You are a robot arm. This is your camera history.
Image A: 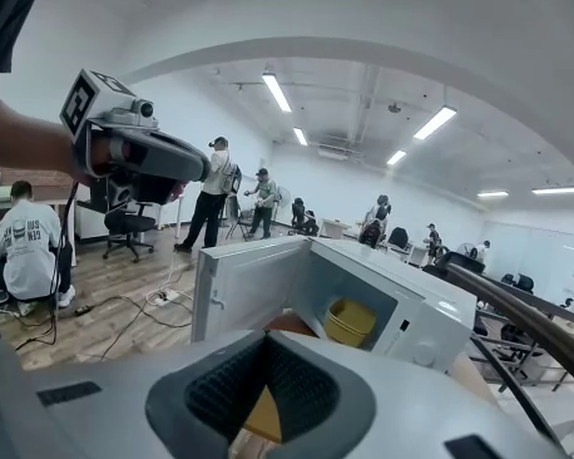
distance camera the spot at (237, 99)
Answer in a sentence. It's roughly 3.89 meters from the lens.
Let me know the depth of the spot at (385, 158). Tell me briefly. Approximately 5.57 meters.
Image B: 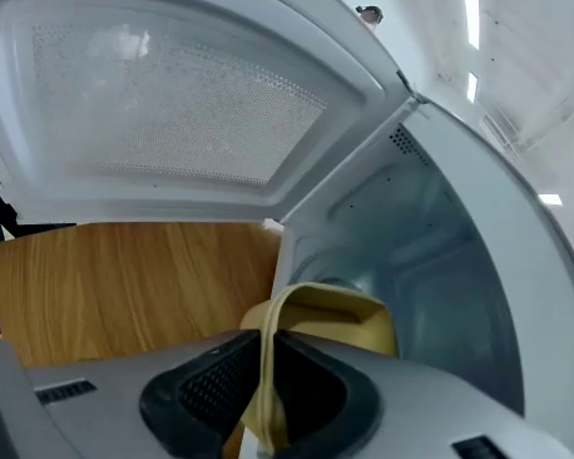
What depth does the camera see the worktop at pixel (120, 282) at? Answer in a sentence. It's 0.15 meters away.
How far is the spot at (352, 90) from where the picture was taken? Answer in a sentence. Its depth is about 0.15 meters.
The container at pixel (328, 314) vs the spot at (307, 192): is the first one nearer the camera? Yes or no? yes
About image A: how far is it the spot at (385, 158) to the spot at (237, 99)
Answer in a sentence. My estimate is 4.65 meters.
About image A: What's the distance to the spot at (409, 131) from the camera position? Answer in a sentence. It's about 4.04 meters away.
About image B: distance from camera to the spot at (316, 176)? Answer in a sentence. It's 0.23 meters away.
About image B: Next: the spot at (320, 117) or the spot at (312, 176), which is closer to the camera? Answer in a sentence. The spot at (320, 117) is closer.
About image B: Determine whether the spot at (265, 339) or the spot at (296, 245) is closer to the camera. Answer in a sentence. The spot at (265, 339) is closer.
